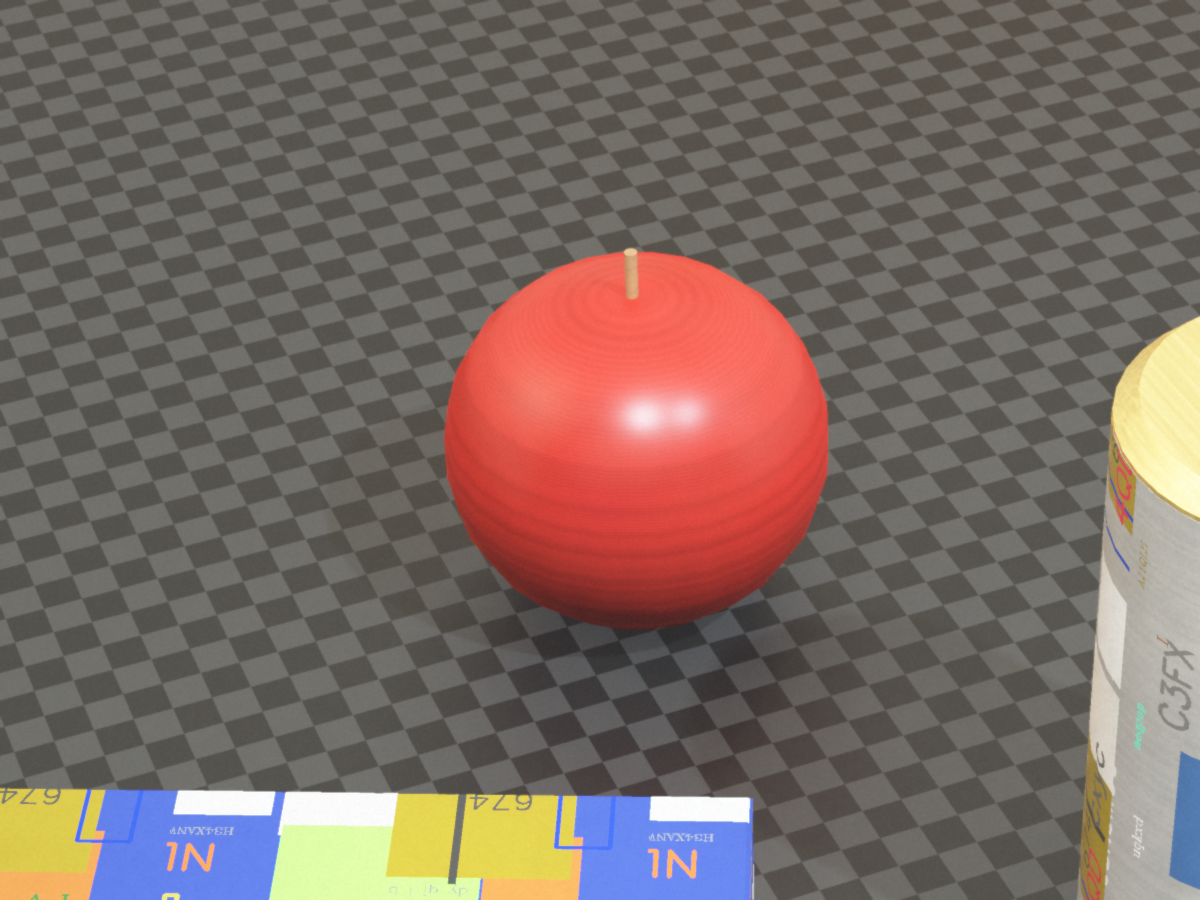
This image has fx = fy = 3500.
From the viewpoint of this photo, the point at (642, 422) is sixty-six centimetres away.
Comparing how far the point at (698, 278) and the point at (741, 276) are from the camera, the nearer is the point at (698, 278).
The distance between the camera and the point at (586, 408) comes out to sixty-six centimetres.
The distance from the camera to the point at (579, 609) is sixty-nine centimetres.
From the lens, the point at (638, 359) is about sixty-seven centimetres away.
